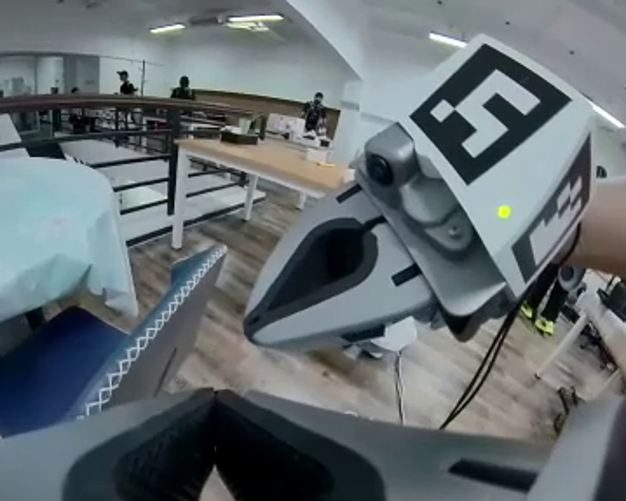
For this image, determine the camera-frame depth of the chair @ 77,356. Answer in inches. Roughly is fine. 16 in from the camera.
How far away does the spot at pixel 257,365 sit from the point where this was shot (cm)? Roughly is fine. Approximately 111 cm.
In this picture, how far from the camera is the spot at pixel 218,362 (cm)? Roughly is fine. Estimated at 104 cm.
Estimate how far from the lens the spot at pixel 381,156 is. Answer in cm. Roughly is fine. It's about 13 cm away.
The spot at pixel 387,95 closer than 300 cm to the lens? No
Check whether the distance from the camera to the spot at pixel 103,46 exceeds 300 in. No
